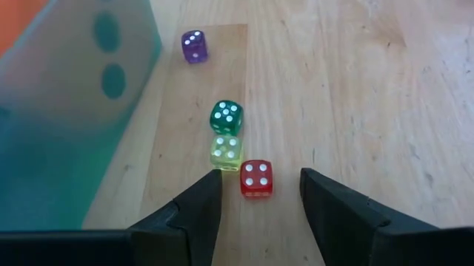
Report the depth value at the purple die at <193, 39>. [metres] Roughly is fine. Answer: Around 0.14 m.
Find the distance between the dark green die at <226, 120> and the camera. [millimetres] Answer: The camera is 113 mm from the dark green die at <226, 120>.
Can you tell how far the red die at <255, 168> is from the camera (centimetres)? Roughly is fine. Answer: The depth is 10 cm.
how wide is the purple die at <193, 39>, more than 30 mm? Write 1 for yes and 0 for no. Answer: 0
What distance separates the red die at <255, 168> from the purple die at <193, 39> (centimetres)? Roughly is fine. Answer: roughly 8 cm
